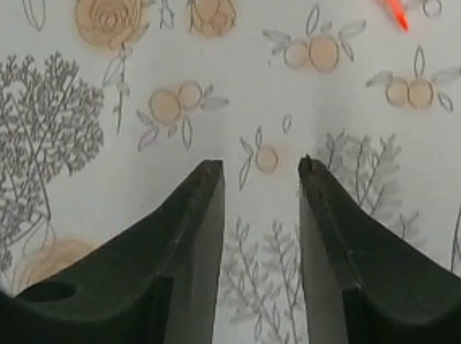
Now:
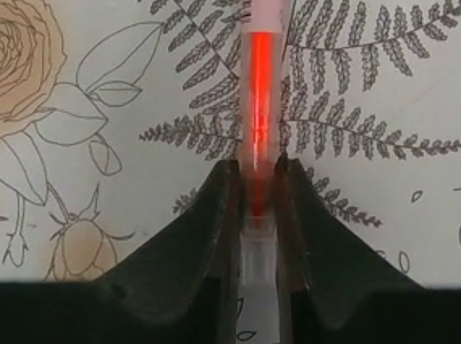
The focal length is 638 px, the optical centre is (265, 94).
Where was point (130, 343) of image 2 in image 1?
on the gripper
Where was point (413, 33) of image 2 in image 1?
out of view
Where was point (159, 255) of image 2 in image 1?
on the gripper
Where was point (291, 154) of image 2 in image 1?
out of view
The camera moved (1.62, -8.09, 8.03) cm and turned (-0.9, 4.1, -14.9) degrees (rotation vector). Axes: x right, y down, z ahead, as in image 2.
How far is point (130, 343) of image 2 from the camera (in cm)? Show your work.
Same point in image 1: it moves with the camera, so can't triangulate
Estimated depth ≈ 4.4 cm
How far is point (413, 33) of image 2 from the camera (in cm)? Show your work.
Same point in image 1: out of view, so can't triangulate
Estimated depth ≈ 15.8 cm
